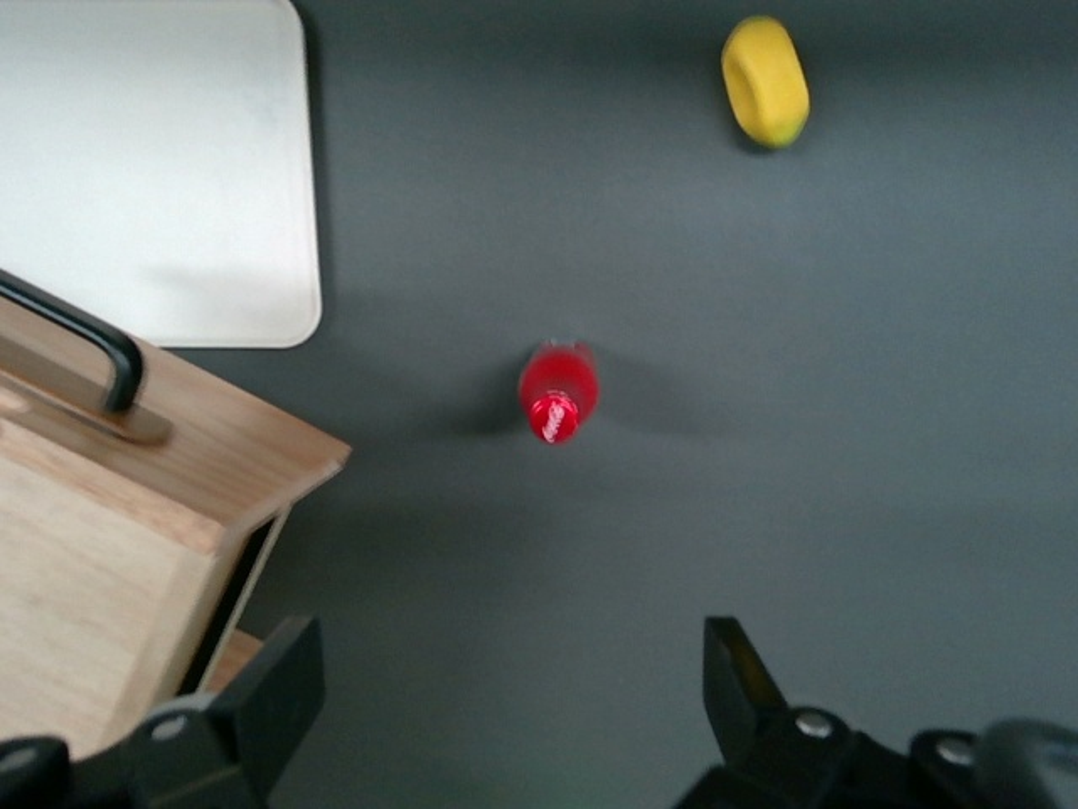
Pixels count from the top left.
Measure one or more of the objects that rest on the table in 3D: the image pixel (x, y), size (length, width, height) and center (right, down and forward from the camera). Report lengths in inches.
1. red bottle: [560, 385]; [1.9, 1.9, 6.3]; [0.6, -0.8, 18.0] in
2. yellow mango: [765, 83]; [3.4, 1.9, 2.0]; [6.3, -9.0, 18.4] in

